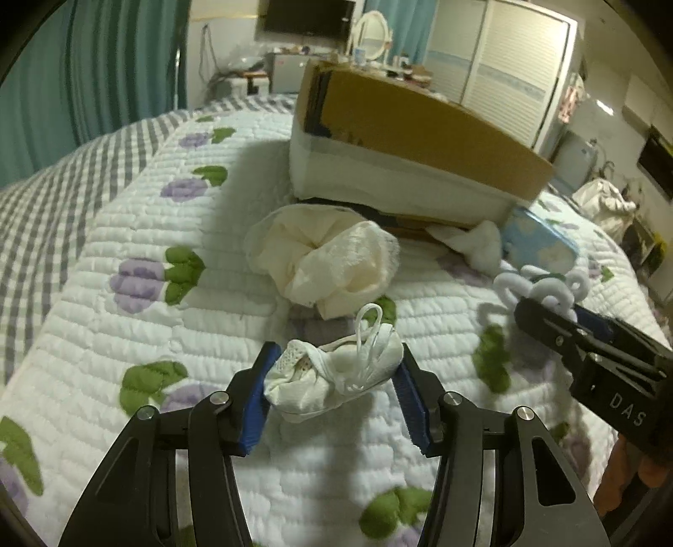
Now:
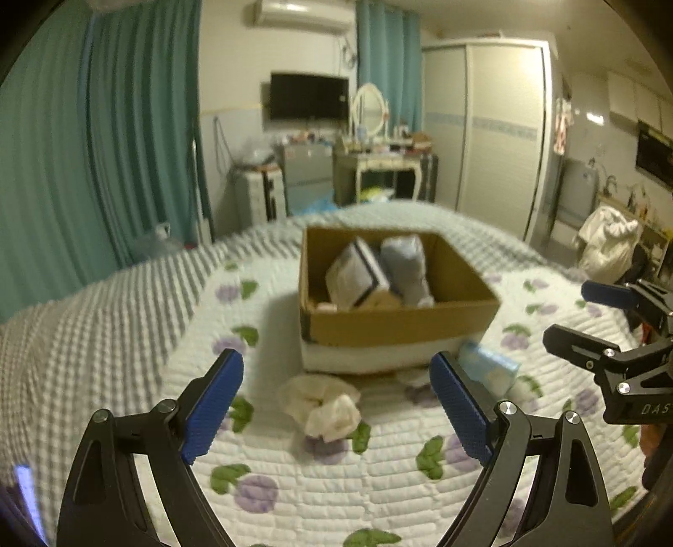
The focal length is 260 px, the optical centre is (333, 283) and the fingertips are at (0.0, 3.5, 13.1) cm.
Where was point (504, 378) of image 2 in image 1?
[563, 262]
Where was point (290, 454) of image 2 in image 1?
[259, 344]
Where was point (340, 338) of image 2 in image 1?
[362, 131]
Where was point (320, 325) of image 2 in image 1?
[341, 96]
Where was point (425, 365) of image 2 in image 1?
[465, 225]
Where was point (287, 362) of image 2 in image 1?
[265, 203]
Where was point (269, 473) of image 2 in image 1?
[220, 381]
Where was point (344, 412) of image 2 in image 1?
[370, 250]
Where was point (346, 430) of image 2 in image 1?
[367, 292]
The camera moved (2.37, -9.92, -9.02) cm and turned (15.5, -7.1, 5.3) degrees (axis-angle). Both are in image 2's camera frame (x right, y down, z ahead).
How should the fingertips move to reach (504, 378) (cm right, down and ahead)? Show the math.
In image 1: (563, 262)
Lens distortion: too large to triangulate
Depth by eye ≈ 21.8 cm
Right of the camera ≈ 18.1 cm
Down from the camera ≈ 10.1 cm
From the fingertips = (right, down, depth) - fingertips = (18.1, 10.1, 21.8) - (0.0, 3.5, 13.1) = (18.1, 6.6, 8.7) cm
Between the fingers? no
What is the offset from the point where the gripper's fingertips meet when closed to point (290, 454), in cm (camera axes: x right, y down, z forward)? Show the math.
In image 1: (259, 344)
Lens distortion: too large to triangulate
Depth by eye ≈ 21.4 cm
Right of the camera ≈ -4.2 cm
Down from the camera ≈ 16.9 cm
From the fingertips = (right, down, depth) - fingertips = (-4.2, 16.9, 21.4) - (0.0, 3.5, 13.1) = (-4.2, 13.4, 8.3) cm
Between the fingers? no
